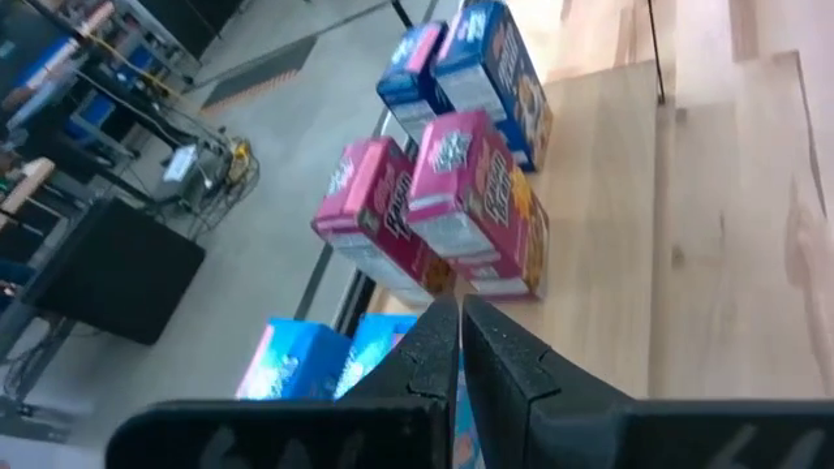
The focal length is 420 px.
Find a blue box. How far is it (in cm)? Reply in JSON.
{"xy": [409, 91], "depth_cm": 31.9}
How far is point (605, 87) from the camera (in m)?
0.375
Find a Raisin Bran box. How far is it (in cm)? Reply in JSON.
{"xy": [357, 222], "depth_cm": 25.4}
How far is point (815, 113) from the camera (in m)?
0.315
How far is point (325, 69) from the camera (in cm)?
313.5
